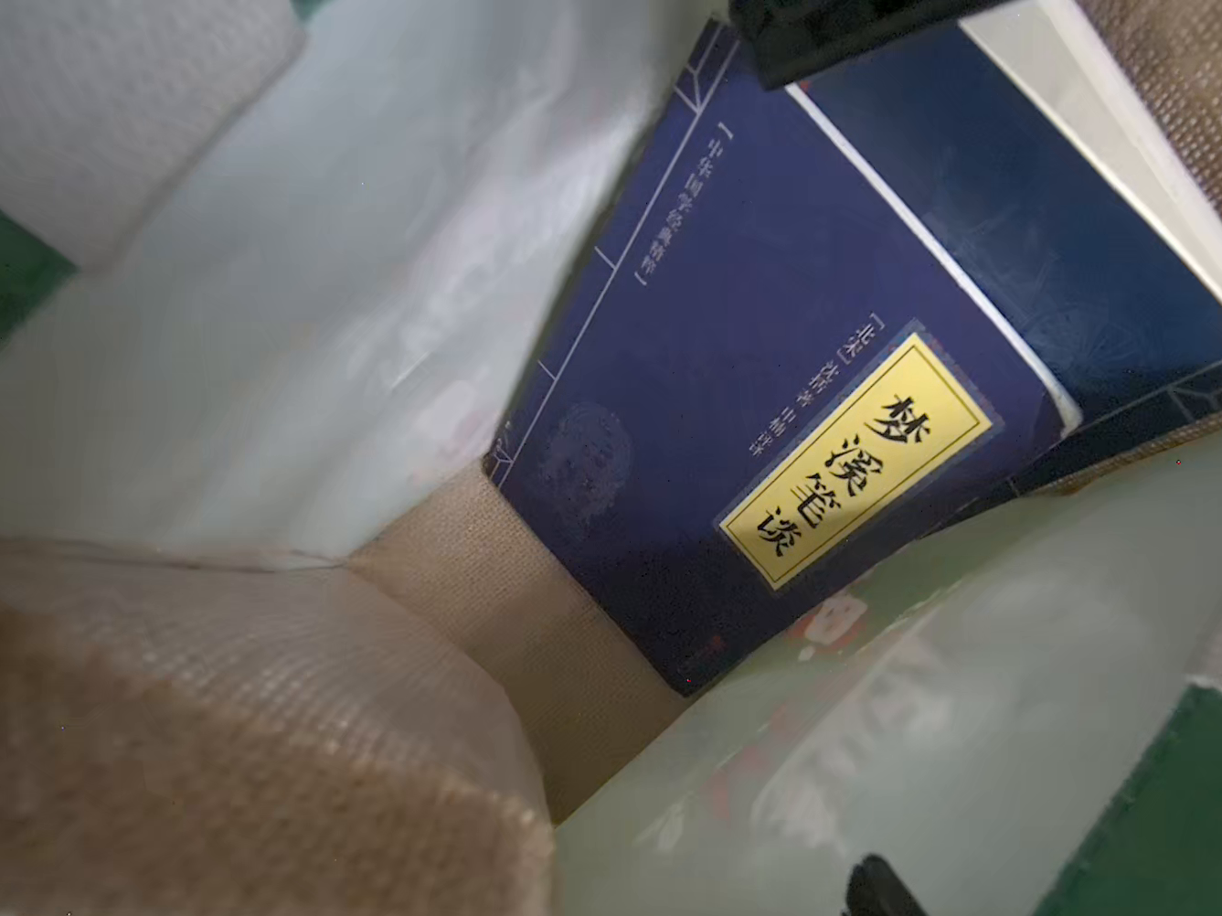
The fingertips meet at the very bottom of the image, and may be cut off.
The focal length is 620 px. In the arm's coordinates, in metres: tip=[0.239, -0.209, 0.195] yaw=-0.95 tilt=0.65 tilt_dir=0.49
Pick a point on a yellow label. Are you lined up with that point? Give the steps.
Yellow label: at (908, 420)
Spot straight below the gripper: (655, 733)
Gap right in the image ≈ 0.065 m
Gap up in the image ≈ 0.091 m
Image right, in the arm's axes = (cos(yaw), sin(yaw)) = (cos(-0.95), sin(-0.95)) = (0.582, -0.813)
Image up, in the arm's axes = (-sin(yaw), cos(yaw)) = (0.813, 0.582)
Move = gap right × image right + gap up × image up = 0.065 × (0.582, -0.813) + 0.091 × (0.813, 0.582) = (0.112, 0.000) m
Target = tip + move = (0.239, -0.209) + (0.112, 0.000) = (0.351, -0.209) m
Distance to move = √(0.112² + 0.000²) = 0.112 m
Lined up (within 0.02 m)? 0.112 ≥ 0.02, so no
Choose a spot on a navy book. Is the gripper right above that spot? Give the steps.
Navy book: at (877, 317)
Spot straight below the gripper: (655, 733)
Gap right in the image ≈ 0.054 m
Gap up in the image ≈ 0.114 m
Image right, in the arm's axes = (cos(yaw), sin(yaw)) = (cos(-0.95), sin(-0.95)) = (0.582, -0.813)
Image up, in the arm's axes = (-sin(yaw), cos(yaw)) = (0.813, 0.582)
Move = gap right × image right + gap up × image up = 0.054 × (0.582, -0.813) + 0.114 × (0.813, 0.582) = (0.124, 0.022) m
Target = tip + move = (0.239, -0.209) + (0.124, 0.022) = (0.363, -0.187) m
Distance to move = √(0.124² + 0.022²) = 0.126 m
Lined up (within 0.02 m)? 0.126 ≥ 0.02, so no
